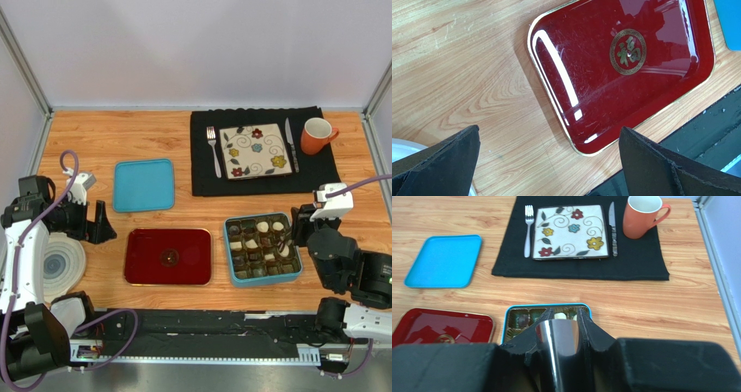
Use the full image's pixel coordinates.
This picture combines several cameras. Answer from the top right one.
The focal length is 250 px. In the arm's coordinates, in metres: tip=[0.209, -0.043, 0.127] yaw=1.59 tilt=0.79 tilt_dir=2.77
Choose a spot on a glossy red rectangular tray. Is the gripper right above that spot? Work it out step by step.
Glossy red rectangular tray: pixel (624, 54)
Spot straight below the gripper: (508, 103)
Error right in the picture ≈ 0.142 m
Error up in the picture ≈ 0.053 m
Picture right, in the arm's axes = (cos(yaw), sin(yaw)) = (cos(1.59), sin(1.59)) = (-0.019, 1.000)
Picture up, in the arm's axes = (-sin(yaw), cos(yaw)) = (-1.000, -0.019)
Move = error right × picture right + error up × picture up = 0.142 × (-0.019, 1.000) + 0.053 × (-1.000, -0.019) = (-0.056, 0.141) m
New position = tip + move = (0.209, -0.043) + (-0.056, 0.141) = (0.153, 0.098) m
Length of the move = √((-0.056)² + 0.141²) = 0.152 m
Lined up (within 0.02 m)? 0.152 ≥ 0.02, so no
